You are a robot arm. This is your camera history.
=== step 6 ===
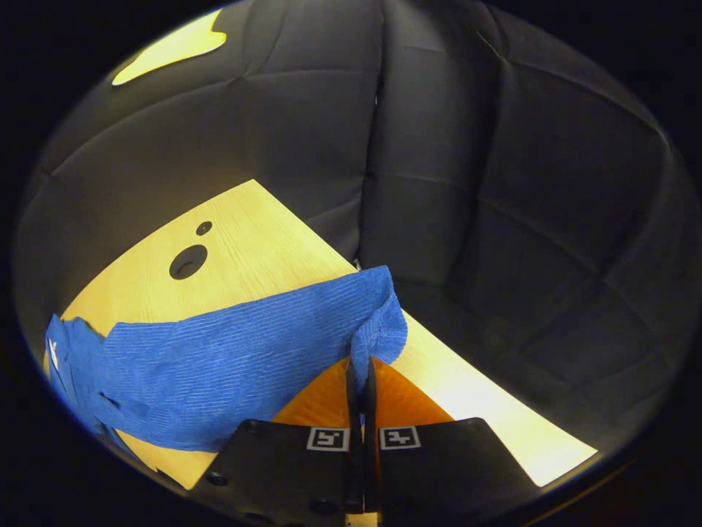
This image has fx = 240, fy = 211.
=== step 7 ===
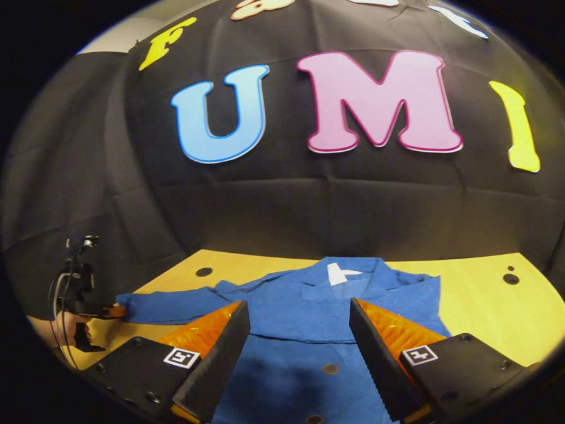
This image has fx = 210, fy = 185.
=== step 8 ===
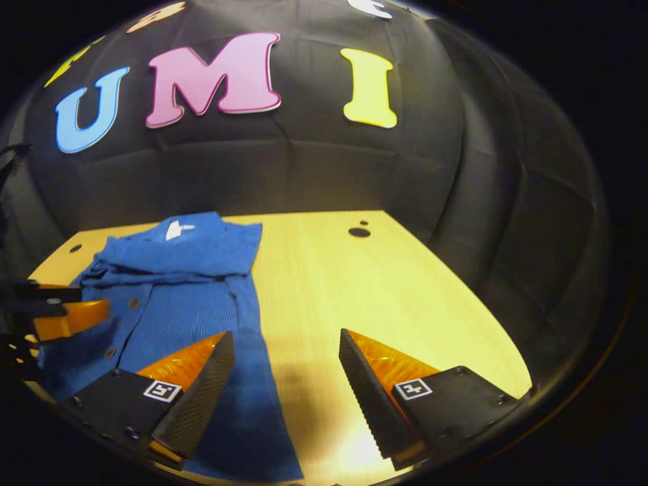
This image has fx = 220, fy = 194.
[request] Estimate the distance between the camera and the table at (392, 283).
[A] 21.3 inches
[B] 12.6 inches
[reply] B
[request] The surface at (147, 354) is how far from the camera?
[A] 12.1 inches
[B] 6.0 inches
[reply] B
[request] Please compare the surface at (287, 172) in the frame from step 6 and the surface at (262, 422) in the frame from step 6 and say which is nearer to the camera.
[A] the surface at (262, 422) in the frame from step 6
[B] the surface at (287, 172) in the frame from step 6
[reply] A
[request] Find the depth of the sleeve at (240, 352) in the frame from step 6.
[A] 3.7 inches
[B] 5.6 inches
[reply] B
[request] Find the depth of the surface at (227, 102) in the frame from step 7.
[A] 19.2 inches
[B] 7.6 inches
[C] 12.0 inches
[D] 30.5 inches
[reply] A
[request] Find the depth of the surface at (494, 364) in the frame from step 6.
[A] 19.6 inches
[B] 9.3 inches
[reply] A
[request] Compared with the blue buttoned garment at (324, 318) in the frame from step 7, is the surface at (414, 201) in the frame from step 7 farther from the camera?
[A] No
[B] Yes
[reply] B
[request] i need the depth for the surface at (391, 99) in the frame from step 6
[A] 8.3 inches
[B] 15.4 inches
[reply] B
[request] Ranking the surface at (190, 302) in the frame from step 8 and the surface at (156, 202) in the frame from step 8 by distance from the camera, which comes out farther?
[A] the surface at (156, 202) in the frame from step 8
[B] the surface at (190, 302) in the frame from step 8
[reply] A
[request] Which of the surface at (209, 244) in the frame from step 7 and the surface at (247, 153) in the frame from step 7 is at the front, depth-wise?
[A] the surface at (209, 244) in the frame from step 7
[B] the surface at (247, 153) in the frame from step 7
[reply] B
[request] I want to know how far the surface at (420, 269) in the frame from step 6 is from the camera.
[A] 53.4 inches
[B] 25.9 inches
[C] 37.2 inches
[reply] B
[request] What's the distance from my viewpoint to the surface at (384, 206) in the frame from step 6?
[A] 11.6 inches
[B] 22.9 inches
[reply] B
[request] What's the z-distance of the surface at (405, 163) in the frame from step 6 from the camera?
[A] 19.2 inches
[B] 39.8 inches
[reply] A
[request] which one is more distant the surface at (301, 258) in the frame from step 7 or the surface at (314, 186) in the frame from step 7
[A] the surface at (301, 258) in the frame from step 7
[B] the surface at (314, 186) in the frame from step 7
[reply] A
